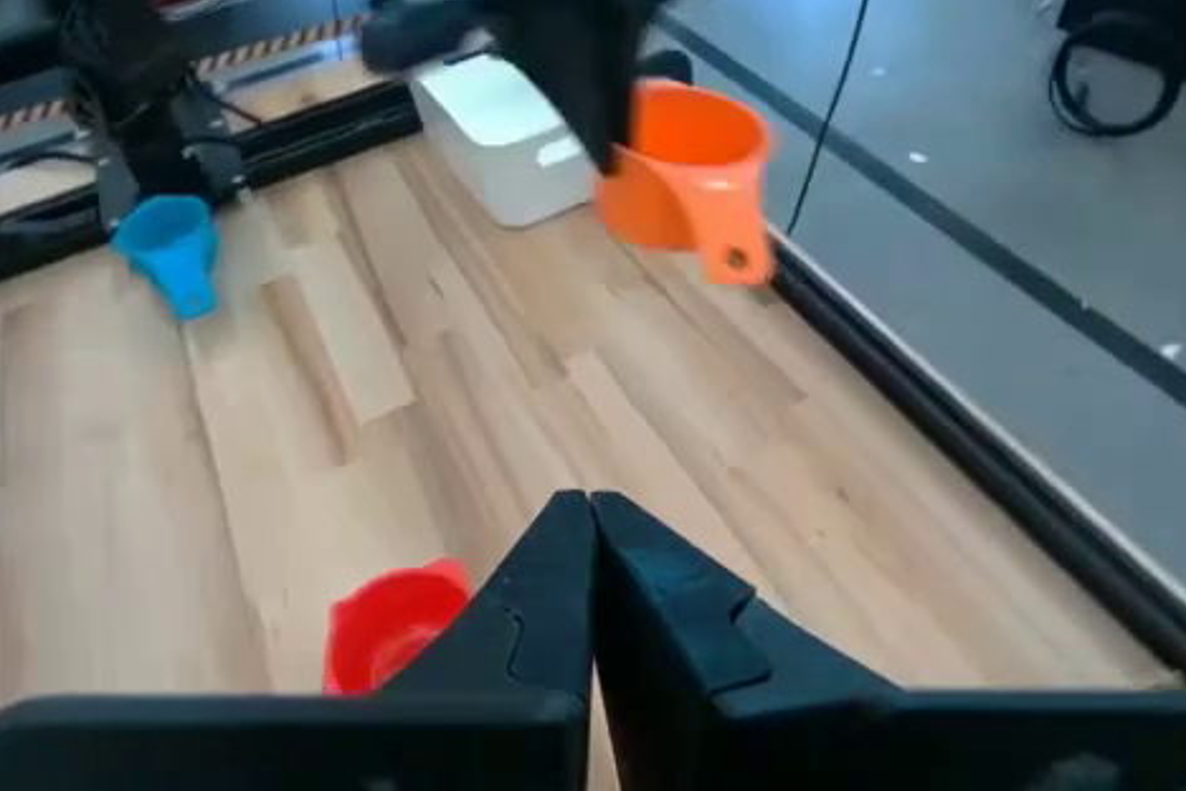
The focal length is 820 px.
Input: If someone looked at this image through the back of the sheet, on which side of the blue cup at (165,237) would they see the orange cup at (680,196), right or left?
Output: Left
Input: Would taping a card over the left half of the image leave the blue cup at (165,237) mostly uncovered?
Output: No
Input: After turning the picture upside down, would the blue cup at (165,237) end up nearer the top edge than the red cup at (391,617)?
Output: No
Input: If this image were rotated 180 degrees, on which side of the orange cup at (680,196) would the red cup at (391,617) be, right or left?
Output: Right
Input: A hand reaching in from which edge of the photo is less likely to knock the red cup at (391,617), left or right?
Output: Right
Input: In a top-to-bottom list of what's in the photo, would the red cup at (391,617) be placed ahead of the blue cup at (165,237)?
Output: No
